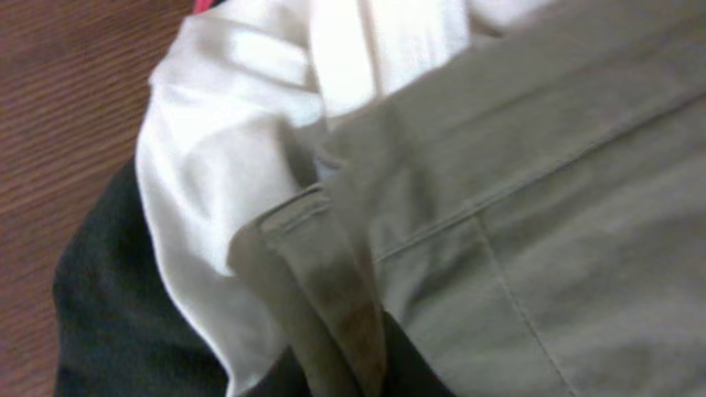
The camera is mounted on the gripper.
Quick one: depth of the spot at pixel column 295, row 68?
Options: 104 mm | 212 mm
104 mm
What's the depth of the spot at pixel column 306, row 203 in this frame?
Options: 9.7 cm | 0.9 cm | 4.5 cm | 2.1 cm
9.7 cm
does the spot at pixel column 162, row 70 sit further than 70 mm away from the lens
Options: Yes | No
Yes
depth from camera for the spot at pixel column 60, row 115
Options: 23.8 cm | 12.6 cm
12.6 cm
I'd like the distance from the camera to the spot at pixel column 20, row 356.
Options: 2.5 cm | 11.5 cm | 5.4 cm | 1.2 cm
11.5 cm
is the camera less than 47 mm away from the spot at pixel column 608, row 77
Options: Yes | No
No
